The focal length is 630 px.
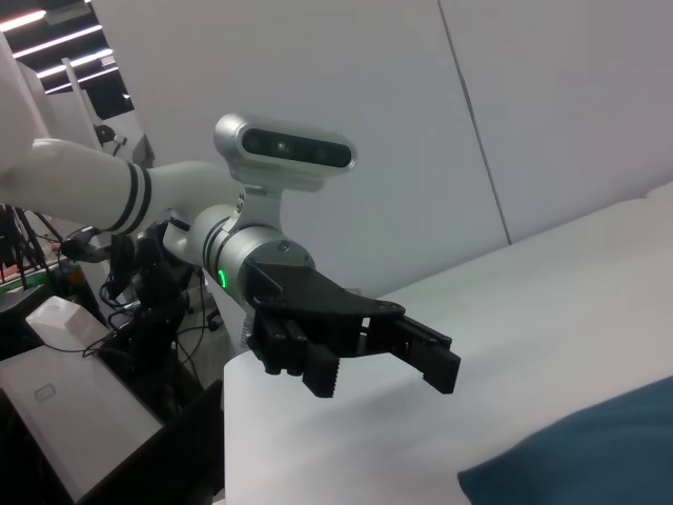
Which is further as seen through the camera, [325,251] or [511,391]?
[325,251]

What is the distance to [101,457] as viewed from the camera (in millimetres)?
1907

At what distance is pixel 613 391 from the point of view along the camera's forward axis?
1.405ft

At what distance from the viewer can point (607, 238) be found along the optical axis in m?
0.751

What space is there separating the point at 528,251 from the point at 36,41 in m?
4.475

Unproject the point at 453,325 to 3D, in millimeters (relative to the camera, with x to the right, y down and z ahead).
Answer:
(116, 73, 662)

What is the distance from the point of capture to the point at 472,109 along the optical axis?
2.824 ft

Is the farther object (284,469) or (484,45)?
(484,45)

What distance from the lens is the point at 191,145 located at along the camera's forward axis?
81.8 centimetres

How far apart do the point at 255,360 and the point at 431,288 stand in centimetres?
24.3

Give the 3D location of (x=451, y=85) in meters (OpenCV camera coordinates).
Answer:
(0.146, -0.227, 0.853)

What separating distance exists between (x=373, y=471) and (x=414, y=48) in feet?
1.918

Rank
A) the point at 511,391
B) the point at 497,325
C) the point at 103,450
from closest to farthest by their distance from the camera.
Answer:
the point at 511,391, the point at 497,325, the point at 103,450

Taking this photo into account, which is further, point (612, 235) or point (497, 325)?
point (612, 235)

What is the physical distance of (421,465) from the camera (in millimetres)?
427

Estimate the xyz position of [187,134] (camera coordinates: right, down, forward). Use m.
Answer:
(-0.197, -0.155, 0.816)

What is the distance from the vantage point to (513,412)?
45.1cm

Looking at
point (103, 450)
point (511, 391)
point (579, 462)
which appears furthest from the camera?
point (103, 450)

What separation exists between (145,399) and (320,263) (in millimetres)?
1272

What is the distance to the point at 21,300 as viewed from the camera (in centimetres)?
190.9

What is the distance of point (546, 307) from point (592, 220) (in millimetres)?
283

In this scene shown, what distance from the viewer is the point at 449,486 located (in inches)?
15.48

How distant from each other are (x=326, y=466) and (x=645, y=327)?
0.878 ft
